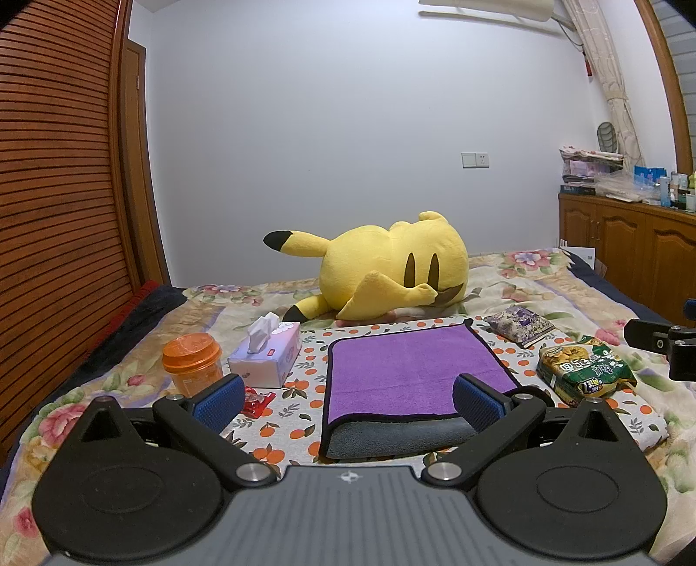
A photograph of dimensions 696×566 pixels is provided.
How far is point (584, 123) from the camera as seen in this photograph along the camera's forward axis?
1.55 m

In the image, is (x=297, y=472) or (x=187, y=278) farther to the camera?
(x=187, y=278)

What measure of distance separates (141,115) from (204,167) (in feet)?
2.04

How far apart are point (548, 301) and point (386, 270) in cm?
45.9

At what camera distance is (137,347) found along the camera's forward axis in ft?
2.18

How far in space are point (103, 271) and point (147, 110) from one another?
1.59 metres

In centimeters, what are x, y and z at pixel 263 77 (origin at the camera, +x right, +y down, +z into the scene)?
(-52.1, -132.9, 154.2)

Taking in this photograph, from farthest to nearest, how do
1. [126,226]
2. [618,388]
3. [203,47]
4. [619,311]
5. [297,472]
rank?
1. [203,47]
2. [126,226]
3. [619,311]
4. [618,388]
5. [297,472]

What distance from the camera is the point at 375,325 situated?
739mm

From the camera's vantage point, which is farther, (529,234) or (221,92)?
(529,234)

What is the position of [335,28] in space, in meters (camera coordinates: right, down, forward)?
(-0.095, -1.642, 1.440)

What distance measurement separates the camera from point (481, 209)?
71.01 inches

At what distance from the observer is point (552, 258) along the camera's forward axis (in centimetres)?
104.8

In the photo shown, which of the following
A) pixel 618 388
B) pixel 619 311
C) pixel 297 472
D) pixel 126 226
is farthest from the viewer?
pixel 126 226

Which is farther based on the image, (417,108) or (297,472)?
(417,108)

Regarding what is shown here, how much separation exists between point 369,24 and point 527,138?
1.22 meters

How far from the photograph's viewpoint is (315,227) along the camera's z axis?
1.86 m

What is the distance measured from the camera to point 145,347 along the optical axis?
66.6 centimetres

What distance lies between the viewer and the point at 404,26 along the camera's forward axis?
4.696 ft

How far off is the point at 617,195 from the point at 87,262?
7.193 ft

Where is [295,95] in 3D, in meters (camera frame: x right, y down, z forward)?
(-0.324, -1.197, 1.591)

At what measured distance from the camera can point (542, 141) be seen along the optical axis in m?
1.63

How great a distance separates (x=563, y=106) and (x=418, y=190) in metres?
1.26
